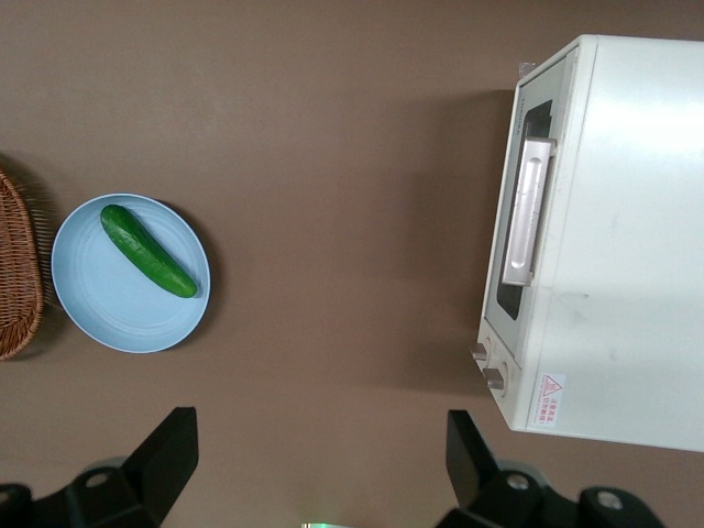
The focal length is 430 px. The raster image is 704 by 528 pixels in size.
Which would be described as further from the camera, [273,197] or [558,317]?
[273,197]

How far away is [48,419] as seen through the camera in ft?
2.180

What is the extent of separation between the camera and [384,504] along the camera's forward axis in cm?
66.7

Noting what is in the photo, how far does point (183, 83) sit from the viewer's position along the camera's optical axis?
21.90 inches

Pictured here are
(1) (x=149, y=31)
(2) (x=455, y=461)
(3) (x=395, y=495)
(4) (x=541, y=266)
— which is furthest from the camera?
(3) (x=395, y=495)

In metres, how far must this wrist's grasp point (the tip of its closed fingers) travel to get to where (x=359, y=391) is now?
0.495

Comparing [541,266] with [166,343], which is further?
[166,343]

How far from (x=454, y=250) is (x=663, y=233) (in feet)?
0.845

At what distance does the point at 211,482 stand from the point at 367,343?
346 mm

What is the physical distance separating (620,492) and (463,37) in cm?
55.9

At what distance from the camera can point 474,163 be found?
0.559 metres

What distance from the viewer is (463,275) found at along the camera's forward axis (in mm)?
589

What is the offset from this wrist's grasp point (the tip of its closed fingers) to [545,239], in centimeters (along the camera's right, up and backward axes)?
(17.5, 7.6, -21.6)

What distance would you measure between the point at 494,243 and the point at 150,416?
57.5 cm

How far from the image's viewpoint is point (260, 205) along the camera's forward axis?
584 mm

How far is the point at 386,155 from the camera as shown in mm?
563

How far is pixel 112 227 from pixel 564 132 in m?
0.537

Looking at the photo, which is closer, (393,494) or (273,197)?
(273,197)

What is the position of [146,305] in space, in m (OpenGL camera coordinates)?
(-0.305, -0.059, -0.612)

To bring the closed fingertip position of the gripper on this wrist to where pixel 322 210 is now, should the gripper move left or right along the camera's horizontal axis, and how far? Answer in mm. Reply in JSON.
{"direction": "left", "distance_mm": 37}

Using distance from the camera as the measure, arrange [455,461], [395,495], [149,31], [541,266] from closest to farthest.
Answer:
[455,461] → [541,266] → [149,31] → [395,495]

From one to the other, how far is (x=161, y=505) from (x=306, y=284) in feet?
1.613

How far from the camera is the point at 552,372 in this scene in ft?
1.278

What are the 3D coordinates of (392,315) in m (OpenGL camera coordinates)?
(0.050, -0.072, -0.606)

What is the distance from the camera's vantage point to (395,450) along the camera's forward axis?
64.8cm

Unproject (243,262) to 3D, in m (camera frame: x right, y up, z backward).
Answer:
(-0.161, 0.003, -0.601)

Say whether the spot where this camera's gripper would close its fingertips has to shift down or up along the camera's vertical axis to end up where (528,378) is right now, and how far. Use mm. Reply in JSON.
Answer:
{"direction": "down", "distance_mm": 53}
